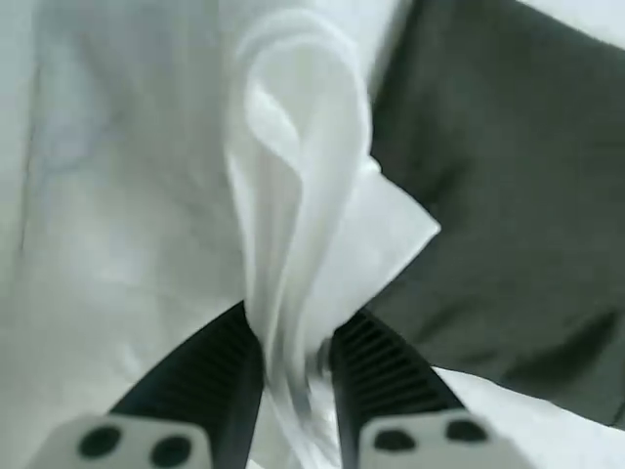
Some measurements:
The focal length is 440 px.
what depth is pixel column 402, row 441 at
[A] 5.8 inches
[B] 3.0 inches
=> B
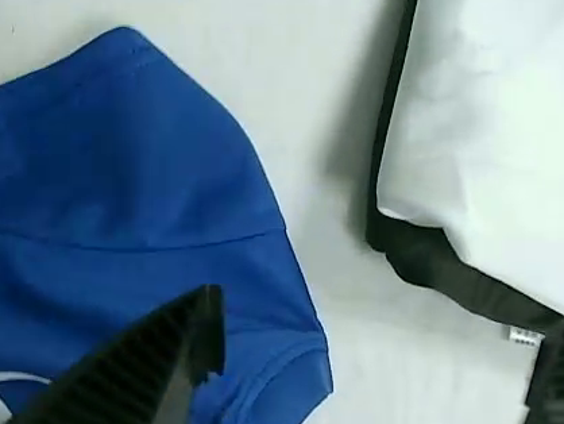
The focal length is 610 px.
what depth is pixel column 248, row 65 at
[A] 5.1 inches
[B] 10.4 inches
=> B
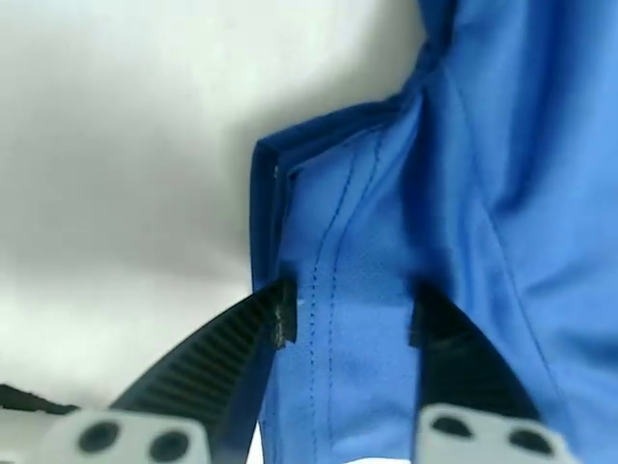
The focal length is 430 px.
what depth is pixel column 119, row 310 at
[A] 10.5 inches
[B] 5.1 inches
=> B
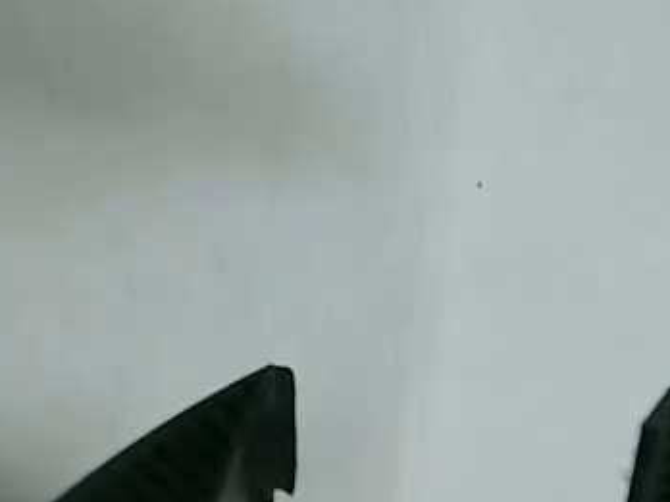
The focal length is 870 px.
what depth is pixel column 181, row 479 at
[A] 2.2 inches
[B] 4.1 inches
=> B
